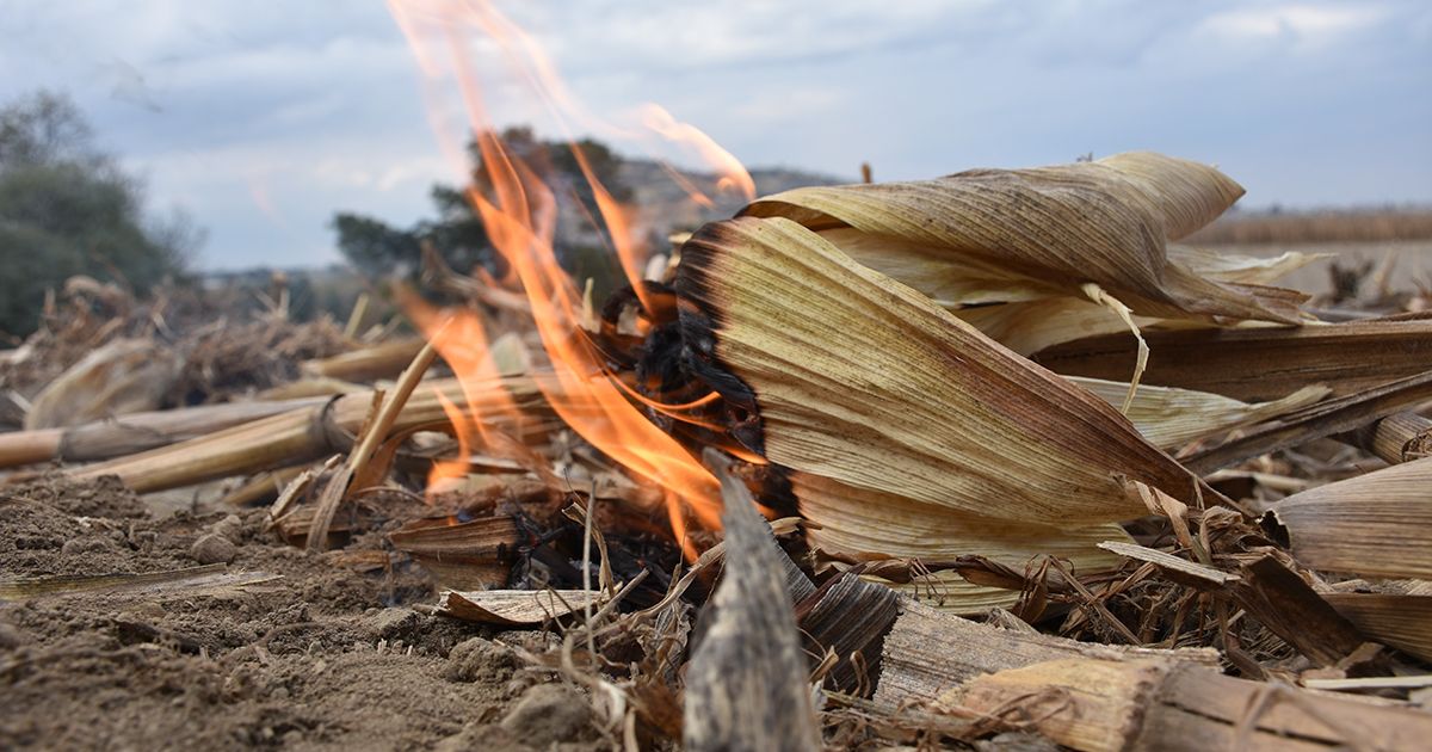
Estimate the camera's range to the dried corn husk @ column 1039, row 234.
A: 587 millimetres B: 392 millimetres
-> B
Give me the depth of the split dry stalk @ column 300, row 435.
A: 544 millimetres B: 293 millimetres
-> A
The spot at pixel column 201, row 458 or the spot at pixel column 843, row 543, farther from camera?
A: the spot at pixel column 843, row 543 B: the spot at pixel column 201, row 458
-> B
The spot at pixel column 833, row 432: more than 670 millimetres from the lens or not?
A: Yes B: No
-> B
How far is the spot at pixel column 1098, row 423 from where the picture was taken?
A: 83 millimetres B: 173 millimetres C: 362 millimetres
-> C
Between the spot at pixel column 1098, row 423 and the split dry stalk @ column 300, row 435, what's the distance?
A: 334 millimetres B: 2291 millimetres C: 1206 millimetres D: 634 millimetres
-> A
